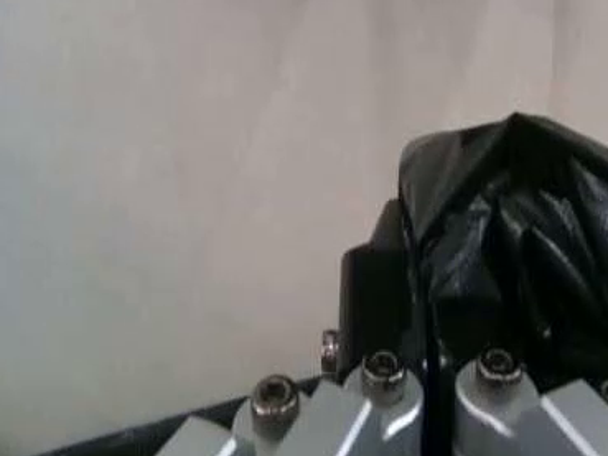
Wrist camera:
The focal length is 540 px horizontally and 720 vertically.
From this vantage point, how far off is the spot at [223, 27] in millimeters? Tell me briefly.
Depth: 370 millimeters.
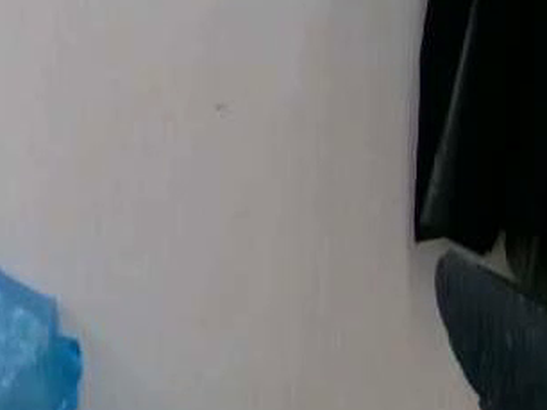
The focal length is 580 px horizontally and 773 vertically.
From this vantage point, how far off is the spot at [512, 314] in millimeters? Tell me briefly.
Depth: 110 millimeters.
